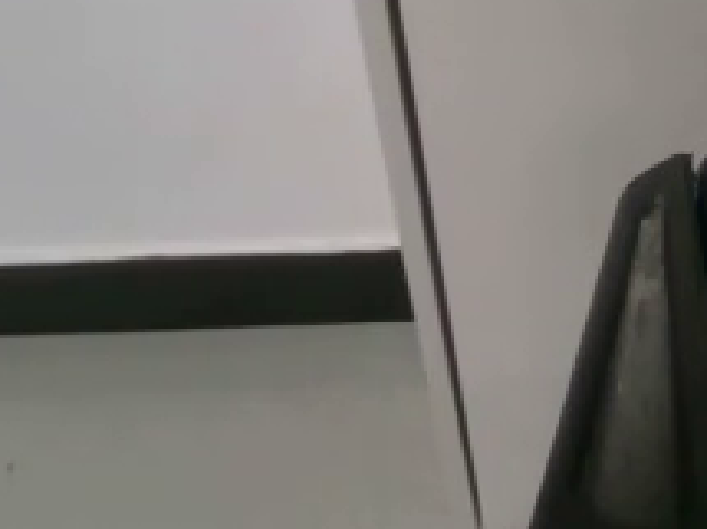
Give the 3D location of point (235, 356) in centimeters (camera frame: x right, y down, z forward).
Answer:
(-9.1, 7.4, 92.5)

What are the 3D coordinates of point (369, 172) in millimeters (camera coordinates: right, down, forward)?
(14, -69, 815)

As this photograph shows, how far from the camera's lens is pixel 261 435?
2.852 feet

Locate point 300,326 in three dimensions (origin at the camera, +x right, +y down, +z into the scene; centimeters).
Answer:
(-4.0, 5.1, 93.2)

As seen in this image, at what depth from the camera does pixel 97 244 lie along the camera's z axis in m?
0.897

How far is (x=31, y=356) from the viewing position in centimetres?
96.3

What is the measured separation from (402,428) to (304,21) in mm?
320

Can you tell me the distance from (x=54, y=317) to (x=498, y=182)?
0.633 metres

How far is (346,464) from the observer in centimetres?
83.7

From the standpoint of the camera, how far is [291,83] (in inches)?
30.11

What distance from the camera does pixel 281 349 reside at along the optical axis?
0.920 meters

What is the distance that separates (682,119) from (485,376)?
0.160 metres

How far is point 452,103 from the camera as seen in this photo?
367 mm

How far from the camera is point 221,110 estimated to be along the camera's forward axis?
2.589 feet

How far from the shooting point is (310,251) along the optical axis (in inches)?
34.39
